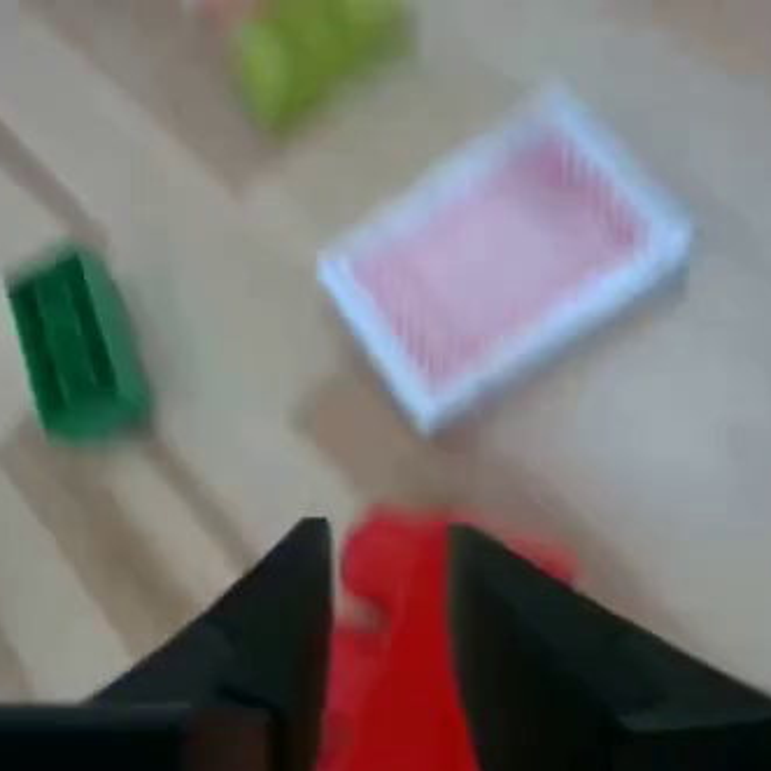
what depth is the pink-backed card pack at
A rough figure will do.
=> around 22 cm
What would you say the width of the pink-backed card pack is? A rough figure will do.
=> around 9 cm
